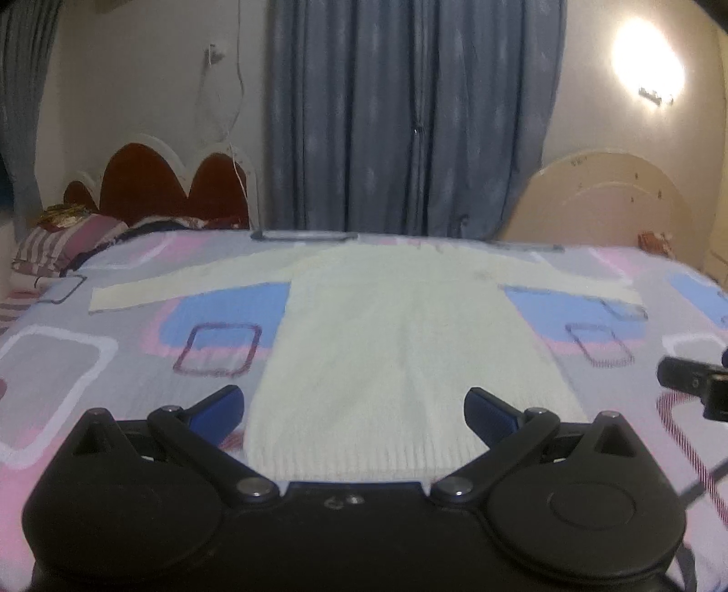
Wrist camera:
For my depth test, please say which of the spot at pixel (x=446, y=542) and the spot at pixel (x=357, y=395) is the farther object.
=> the spot at pixel (x=357, y=395)
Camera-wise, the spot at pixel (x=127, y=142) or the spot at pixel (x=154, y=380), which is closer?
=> the spot at pixel (x=154, y=380)
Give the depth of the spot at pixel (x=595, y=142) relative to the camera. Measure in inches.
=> 51.5 inches
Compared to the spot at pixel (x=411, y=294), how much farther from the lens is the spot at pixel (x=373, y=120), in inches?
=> 31.5 inches
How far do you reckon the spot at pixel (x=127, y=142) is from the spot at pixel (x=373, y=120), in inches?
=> 51.0 inches
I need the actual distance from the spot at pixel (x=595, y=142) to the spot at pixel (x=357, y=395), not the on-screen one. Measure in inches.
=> 73.9 inches
